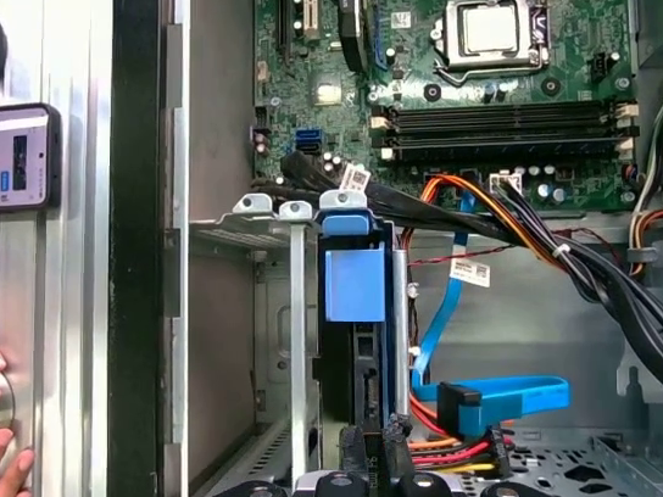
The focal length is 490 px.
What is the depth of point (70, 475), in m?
0.35
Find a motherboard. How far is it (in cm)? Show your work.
Position in the image: (483, 71)
Edge pixels: (255, 87), (633, 87)
Span in pixels = 633 - 255 = 378 px
Actual span ≈ 24.3 cm
Distance = focal length · actual span / span in pixels = 490 · 24.3 / 378 = 31.5 cm
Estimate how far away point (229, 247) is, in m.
0.28
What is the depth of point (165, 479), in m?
0.17
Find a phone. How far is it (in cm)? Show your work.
Position in the image: (6, 146)
Edge pixels: (7, 106), (7, 211)
Span in pixels = 211 - 106 = 105 px
Actual span ≈ 7.9 cm
Distance = focal length · actual span / span in pixels = 490 · 7.9 / 105 = 36.9 cm
